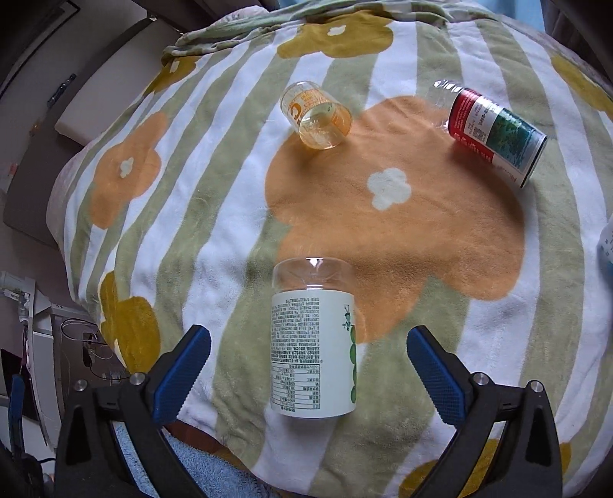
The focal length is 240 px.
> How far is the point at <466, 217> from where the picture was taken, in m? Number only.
0.17
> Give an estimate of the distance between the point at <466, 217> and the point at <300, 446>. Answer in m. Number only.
0.25
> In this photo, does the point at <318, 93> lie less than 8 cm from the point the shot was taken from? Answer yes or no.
No.
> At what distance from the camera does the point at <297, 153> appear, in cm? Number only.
26
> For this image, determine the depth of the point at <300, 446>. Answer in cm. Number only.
17
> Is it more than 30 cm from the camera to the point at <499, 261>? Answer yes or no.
No.
